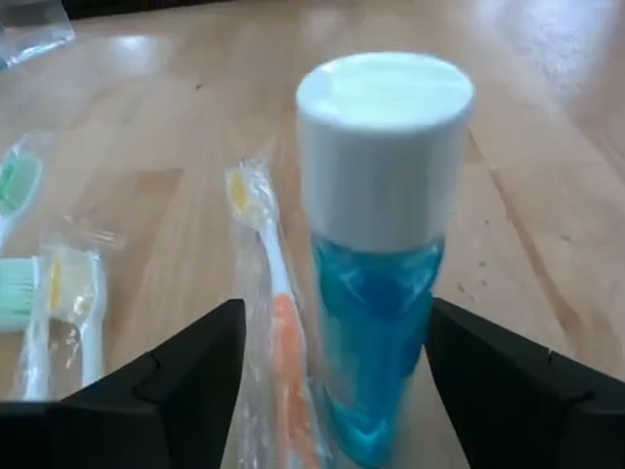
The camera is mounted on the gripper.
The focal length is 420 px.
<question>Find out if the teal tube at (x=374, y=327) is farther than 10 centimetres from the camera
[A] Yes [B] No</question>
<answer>[B]</answer>
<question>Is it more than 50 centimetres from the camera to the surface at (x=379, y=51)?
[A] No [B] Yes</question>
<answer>[A]</answer>
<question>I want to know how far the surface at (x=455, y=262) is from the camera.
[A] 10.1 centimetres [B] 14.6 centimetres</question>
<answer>[B]</answer>
